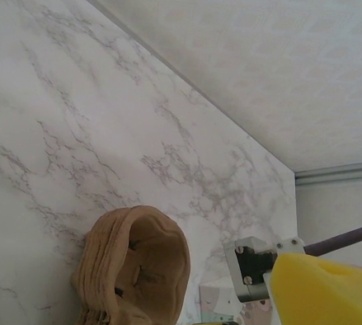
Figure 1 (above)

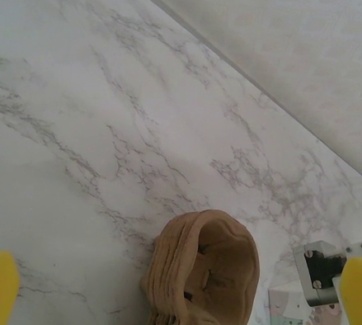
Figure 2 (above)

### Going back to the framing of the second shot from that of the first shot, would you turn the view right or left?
Left.

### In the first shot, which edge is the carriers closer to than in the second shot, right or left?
Left.

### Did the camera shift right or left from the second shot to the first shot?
Right.

